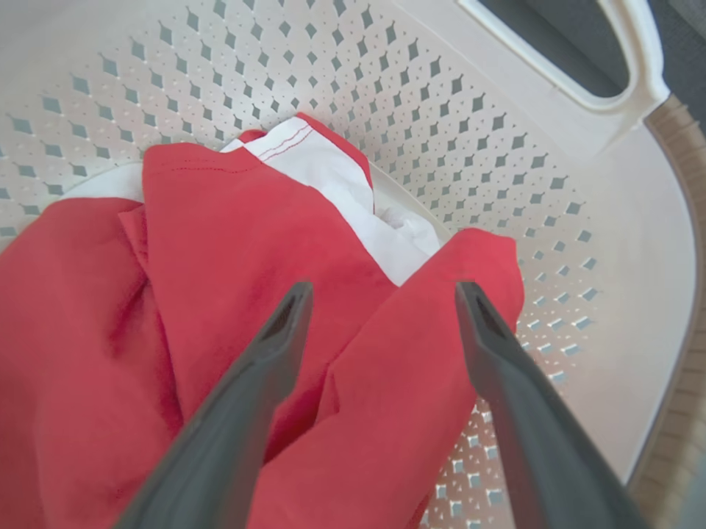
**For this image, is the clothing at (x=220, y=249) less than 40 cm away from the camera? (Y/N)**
Y

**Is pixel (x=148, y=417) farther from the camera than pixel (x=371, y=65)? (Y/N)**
N

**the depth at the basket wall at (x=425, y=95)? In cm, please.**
17.6

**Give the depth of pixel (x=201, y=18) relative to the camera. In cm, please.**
15.7

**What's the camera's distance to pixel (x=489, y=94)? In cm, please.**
15.3

